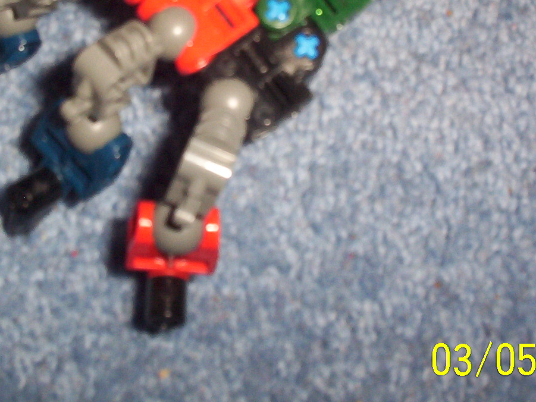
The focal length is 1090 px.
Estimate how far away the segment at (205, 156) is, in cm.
18.6
